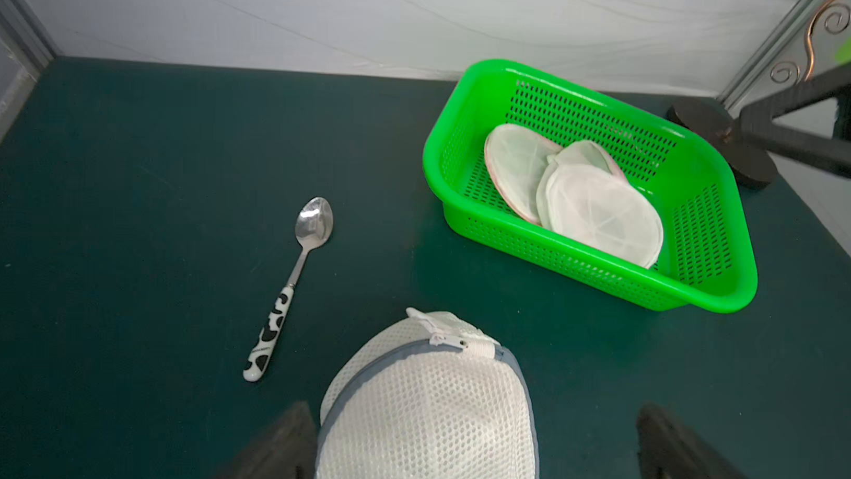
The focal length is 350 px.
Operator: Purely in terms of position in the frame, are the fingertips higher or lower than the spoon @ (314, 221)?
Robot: lower
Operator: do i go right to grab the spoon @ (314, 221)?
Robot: nope
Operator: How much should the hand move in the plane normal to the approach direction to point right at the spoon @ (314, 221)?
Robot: left 17.2 centimeters, down 7.6 centimeters
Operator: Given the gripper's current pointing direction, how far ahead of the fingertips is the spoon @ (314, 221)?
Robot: 27.2 centimeters
